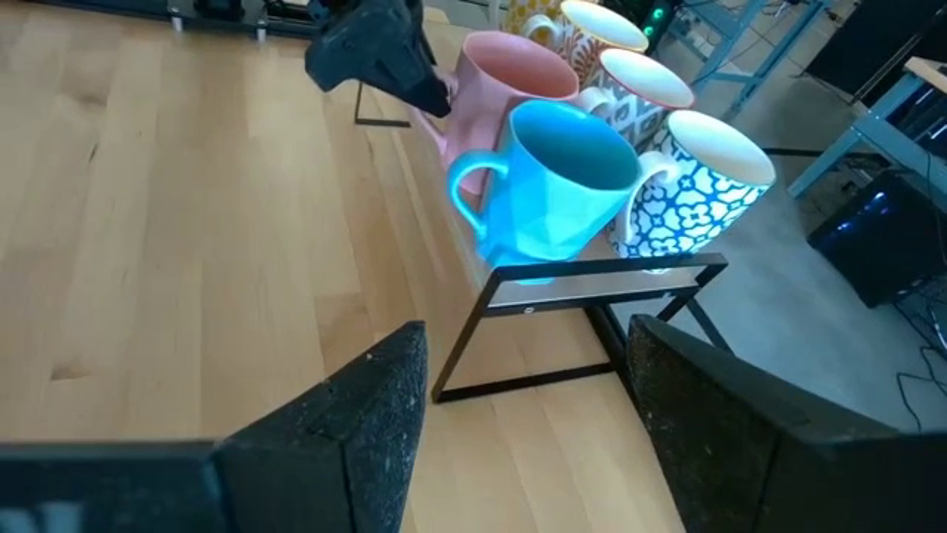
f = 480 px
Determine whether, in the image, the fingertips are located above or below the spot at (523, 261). Below.
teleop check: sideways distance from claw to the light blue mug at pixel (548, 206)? Right 33 mm.
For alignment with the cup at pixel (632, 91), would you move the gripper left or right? Right.
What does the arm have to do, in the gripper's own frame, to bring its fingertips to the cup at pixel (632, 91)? Right 105 mm, up 52 mm, forward 277 mm.
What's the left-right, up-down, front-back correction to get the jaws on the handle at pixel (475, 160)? Left 9 mm, up 15 mm, forward 184 mm.
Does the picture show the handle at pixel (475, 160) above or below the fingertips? Above.
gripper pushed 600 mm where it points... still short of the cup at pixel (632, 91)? No.
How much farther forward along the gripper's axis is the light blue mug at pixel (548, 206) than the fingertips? Roughly 176 mm.
